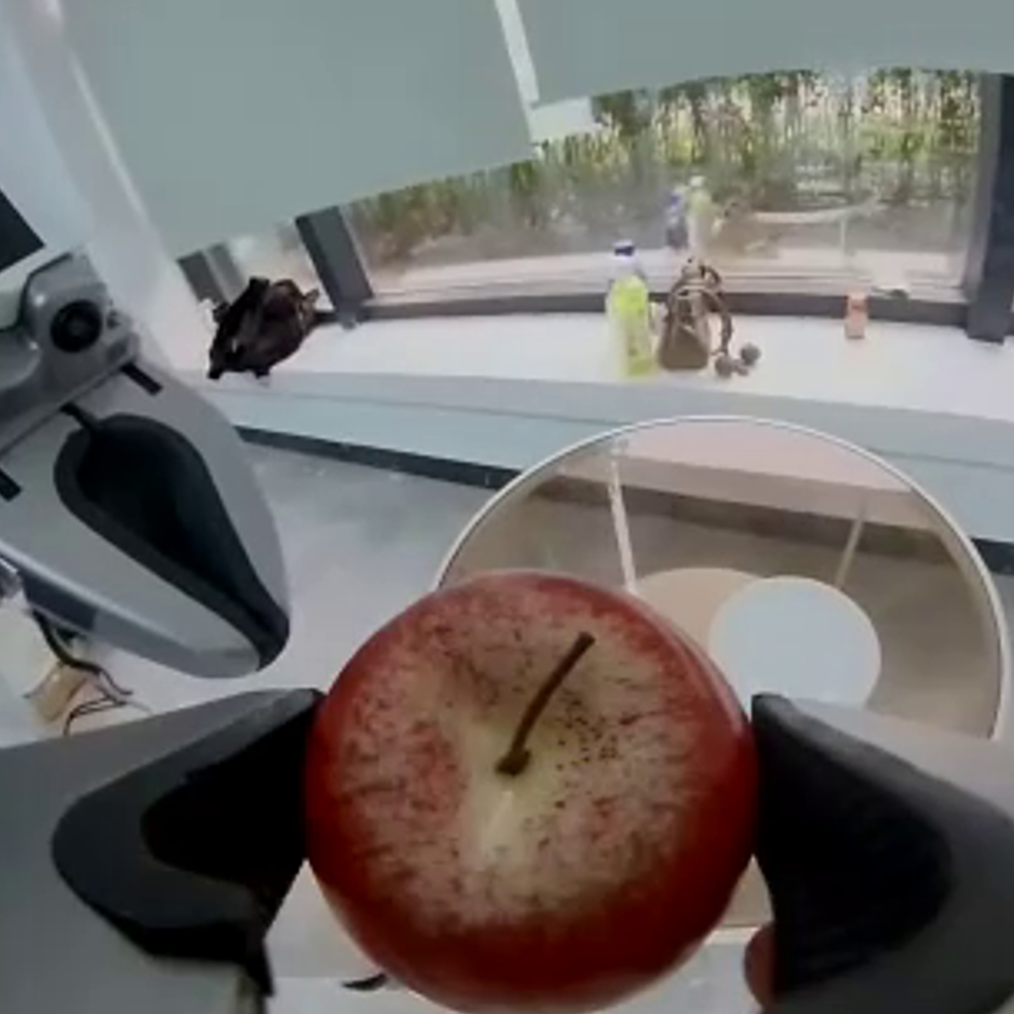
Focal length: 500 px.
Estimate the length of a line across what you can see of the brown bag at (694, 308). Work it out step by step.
True size ≈ 21.2 cm
Opposite edges: (694, 260), (694, 370)
Apparent size = 370 - 260 = 110 px
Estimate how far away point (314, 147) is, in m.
1.188
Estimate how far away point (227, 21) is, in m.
1.010
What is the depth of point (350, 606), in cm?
127.0
